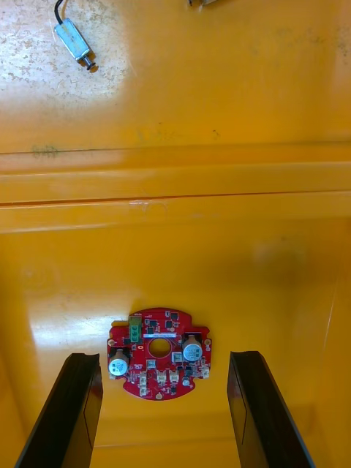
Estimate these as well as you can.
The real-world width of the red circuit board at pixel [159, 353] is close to 9.1 centimetres.
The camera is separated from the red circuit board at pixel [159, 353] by 25.3 centimetres.
